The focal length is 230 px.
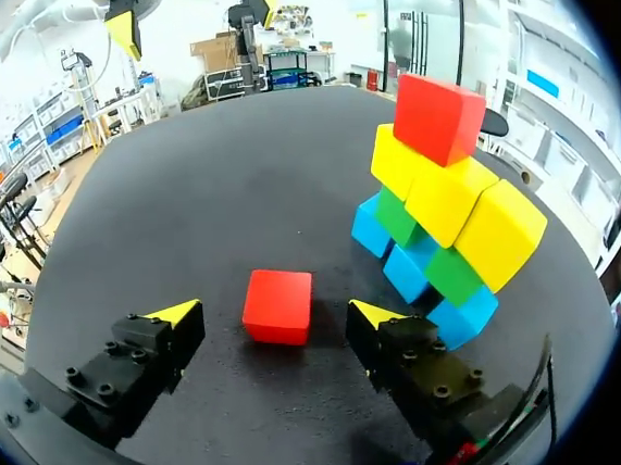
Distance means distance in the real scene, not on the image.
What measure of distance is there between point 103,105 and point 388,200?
239.7cm

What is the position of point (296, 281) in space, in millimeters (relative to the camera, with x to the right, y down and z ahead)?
(-7, 24, 110)

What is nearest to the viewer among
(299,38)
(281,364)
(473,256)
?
(473,256)

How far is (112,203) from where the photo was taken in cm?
19.4

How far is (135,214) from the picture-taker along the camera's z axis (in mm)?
183

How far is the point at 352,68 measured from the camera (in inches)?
155.58

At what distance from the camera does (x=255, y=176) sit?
0.225m

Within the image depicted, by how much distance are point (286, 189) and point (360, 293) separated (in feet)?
0.389

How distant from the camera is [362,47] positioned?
11.294ft

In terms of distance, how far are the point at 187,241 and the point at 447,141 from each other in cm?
17.9

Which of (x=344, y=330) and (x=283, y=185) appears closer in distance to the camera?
(x=344, y=330)

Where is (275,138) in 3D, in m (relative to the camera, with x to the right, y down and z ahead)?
(-0.045, -0.127, 0.290)

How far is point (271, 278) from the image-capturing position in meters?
0.110

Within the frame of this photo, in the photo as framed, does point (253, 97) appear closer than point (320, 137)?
No

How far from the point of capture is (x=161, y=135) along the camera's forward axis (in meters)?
0.330

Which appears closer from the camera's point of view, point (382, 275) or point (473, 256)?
point (473, 256)

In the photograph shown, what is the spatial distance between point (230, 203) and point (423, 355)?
7.29 inches

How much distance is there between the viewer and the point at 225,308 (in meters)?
0.128

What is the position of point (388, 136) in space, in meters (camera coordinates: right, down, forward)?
(0.038, -0.045, 0.098)

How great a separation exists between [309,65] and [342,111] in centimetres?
424.7

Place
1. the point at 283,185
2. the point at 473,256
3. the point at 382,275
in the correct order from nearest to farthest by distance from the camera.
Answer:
the point at 473,256 < the point at 382,275 < the point at 283,185

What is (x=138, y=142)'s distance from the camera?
1.046 ft

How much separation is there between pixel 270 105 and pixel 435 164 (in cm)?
41.5
